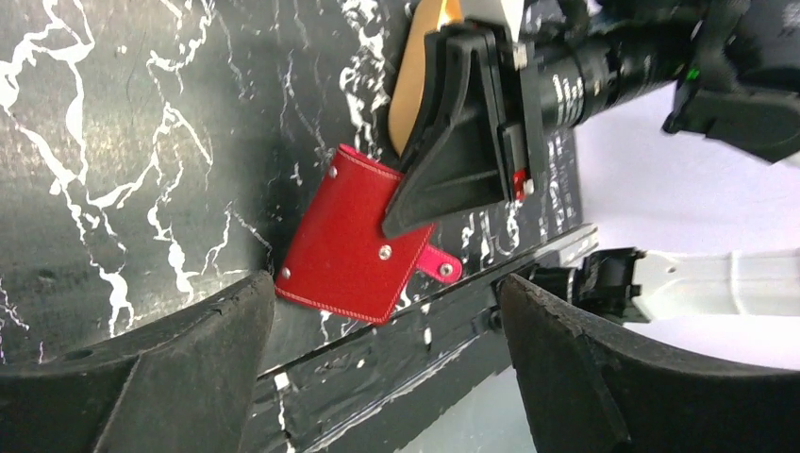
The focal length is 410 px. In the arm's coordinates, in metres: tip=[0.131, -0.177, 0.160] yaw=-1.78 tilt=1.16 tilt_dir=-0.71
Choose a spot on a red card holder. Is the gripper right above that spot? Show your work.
Red card holder: at (348, 268)
Where the gripper would land: (208, 267)
Gap right in the picture: about 0.066 m
Gap up in the picture: about 0.000 m
Picture right, in the arm's axes = (cos(yaw), sin(yaw)) = (cos(-1.78), sin(-1.78)) = (-0.208, -0.978)
Picture up, in the arm's axes = (-sin(yaw), cos(yaw)) = (0.978, -0.208)
Move = gap right * picture right + gap up * picture up = 0.066 * (-0.208, -0.978) + 0.000 * (0.978, -0.208) = (-0.014, -0.065) m
Goal = tip + move = (0.131, -0.177) + (-0.014, -0.065) = (0.117, -0.242) m
Length of the move = sqrt((-0.014)^2 + (-0.065)^2) = 0.066 m
Lined up (within 0.02 m)? 0.066 >= 0.02, so no
